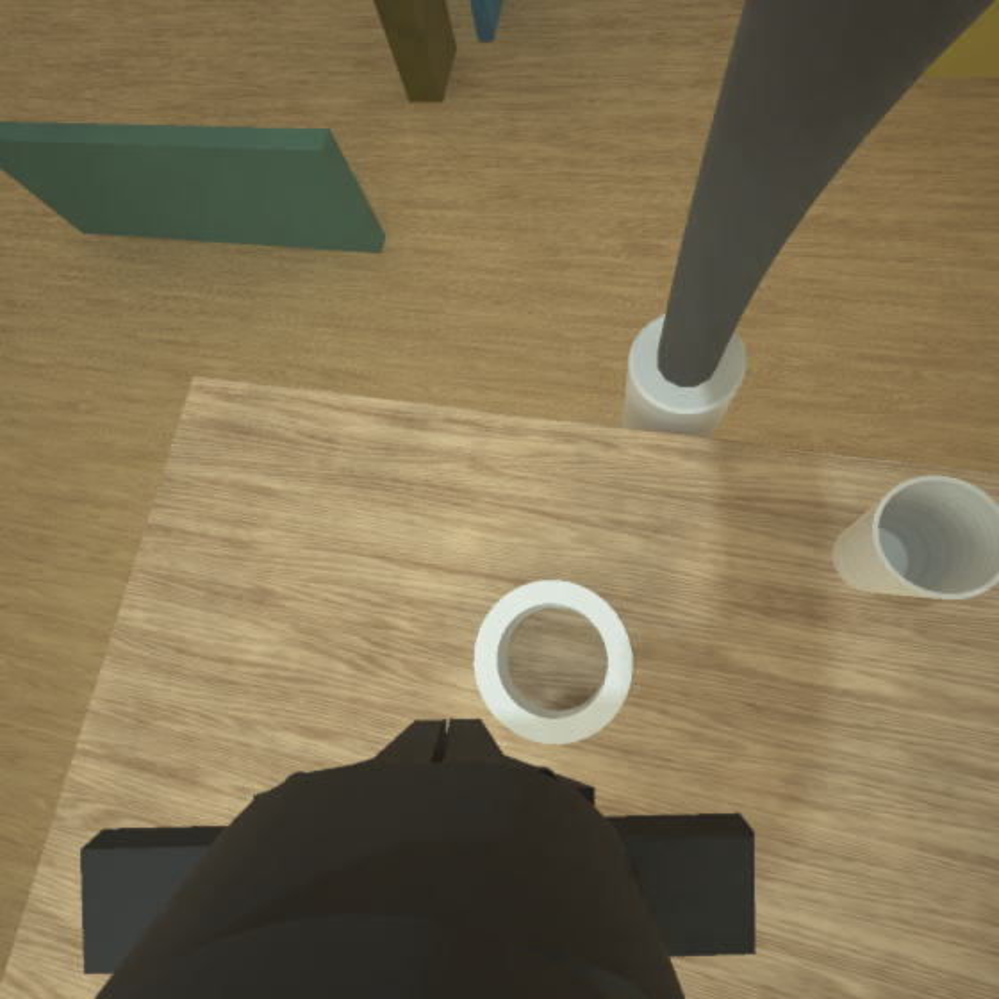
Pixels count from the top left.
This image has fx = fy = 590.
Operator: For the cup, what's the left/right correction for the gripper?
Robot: 30.6 cm right
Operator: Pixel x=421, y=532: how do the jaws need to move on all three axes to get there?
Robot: 4.5 cm left / 1.9 cm up / 35.0 cm forward
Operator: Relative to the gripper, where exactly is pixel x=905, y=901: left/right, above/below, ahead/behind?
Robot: 27.6 cm right / 20.8 cm down / 22.7 cm forward
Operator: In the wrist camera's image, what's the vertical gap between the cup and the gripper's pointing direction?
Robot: 2.0 cm up
